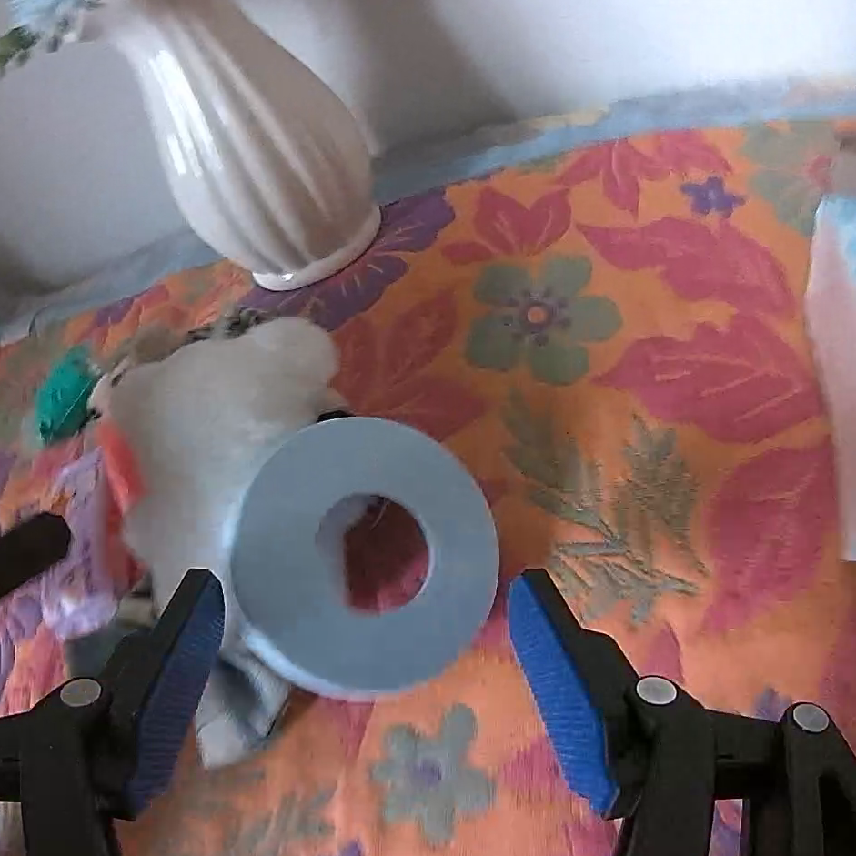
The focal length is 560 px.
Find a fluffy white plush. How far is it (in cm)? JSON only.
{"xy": [236, 392], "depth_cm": 15.5}
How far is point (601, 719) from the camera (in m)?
0.068
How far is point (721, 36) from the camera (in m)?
0.229
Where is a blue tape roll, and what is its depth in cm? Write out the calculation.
Location: (357, 650)
Endpoints: (348, 697), (382, 420)
Span in the image = sqrt((382 - 348)**2 + (697 - 420)**2) = 279 px
Actual span ~ 6.6 cm
Depth = focal length * actual span / span in the image = 560 * 6.6 / 279 = 13.2 cm
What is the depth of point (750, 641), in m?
0.108
